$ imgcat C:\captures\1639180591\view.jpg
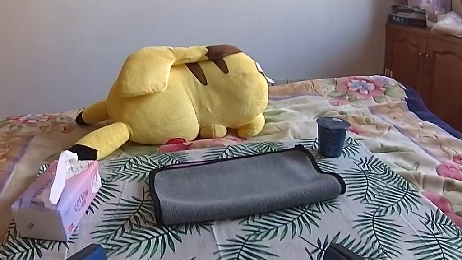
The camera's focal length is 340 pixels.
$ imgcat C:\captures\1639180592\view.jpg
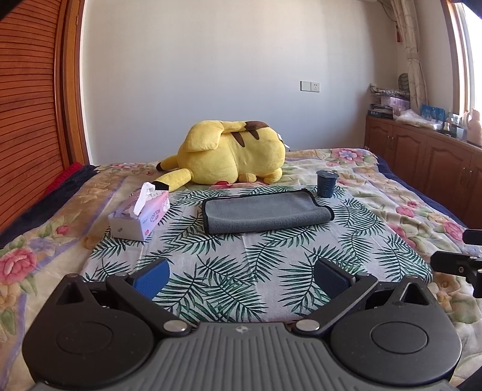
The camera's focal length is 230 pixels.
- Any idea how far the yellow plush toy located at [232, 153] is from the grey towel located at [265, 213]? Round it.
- 31cm
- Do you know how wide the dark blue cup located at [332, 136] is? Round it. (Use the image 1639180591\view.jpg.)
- 6cm
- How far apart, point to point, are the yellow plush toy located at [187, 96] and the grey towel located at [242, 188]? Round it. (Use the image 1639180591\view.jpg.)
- 31cm
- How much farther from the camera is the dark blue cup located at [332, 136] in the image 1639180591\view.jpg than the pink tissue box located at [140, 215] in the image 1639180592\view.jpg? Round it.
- 20cm
